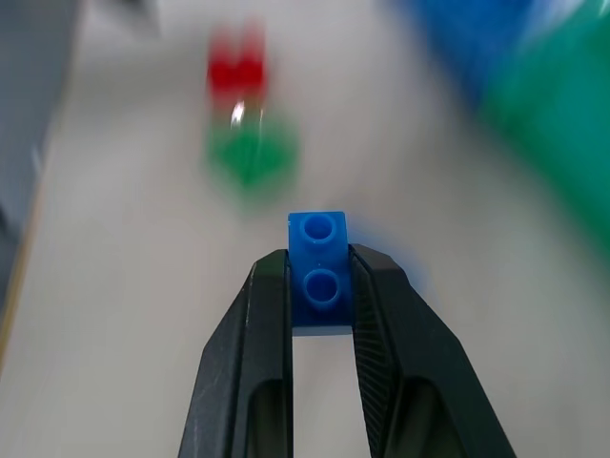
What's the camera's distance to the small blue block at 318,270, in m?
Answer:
about 0.092 m
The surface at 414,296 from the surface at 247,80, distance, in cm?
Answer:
about 17.7 cm
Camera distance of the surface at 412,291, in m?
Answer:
about 0.072 m
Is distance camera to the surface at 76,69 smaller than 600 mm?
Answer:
yes
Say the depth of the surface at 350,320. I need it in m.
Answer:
about 0.088 m
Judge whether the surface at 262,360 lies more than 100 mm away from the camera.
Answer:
no
